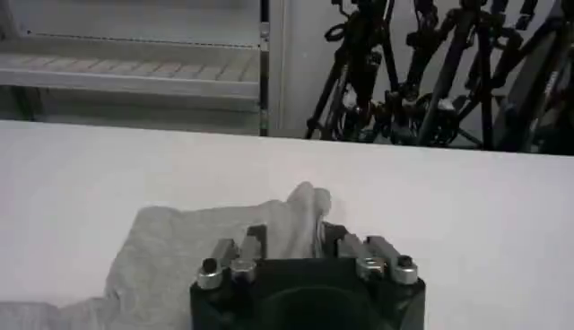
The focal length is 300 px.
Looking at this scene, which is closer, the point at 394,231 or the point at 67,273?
the point at 67,273

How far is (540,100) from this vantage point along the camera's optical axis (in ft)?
2.585

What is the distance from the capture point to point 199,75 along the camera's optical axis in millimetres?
758

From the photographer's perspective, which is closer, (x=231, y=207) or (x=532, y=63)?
(x=231, y=207)

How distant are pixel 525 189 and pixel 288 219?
0.819 ft

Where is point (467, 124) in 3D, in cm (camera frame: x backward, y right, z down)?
(-113.0, 67.9, -17.8)

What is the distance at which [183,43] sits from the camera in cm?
102.0

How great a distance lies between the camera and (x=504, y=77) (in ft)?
3.091

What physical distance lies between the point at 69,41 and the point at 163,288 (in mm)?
1151

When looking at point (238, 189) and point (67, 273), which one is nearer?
point (67, 273)

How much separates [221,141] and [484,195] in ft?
0.927

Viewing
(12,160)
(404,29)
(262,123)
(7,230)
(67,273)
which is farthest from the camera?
(404,29)

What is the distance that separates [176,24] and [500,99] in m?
1.133

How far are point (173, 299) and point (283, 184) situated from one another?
0.141 m

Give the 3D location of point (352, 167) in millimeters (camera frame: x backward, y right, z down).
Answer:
(-316, 65, -4)

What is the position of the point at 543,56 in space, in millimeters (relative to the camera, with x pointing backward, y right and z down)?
(-826, 712, -322)

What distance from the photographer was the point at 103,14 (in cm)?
98.3

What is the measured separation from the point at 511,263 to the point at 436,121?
726 millimetres

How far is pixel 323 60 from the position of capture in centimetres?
110.4

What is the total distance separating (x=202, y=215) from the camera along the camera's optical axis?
24.1 centimetres

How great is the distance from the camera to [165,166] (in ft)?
0.984

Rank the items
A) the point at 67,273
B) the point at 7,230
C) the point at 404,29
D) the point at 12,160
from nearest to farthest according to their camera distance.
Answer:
the point at 67,273 → the point at 7,230 → the point at 12,160 → the point at 404,29

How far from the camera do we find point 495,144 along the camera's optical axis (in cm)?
96.8
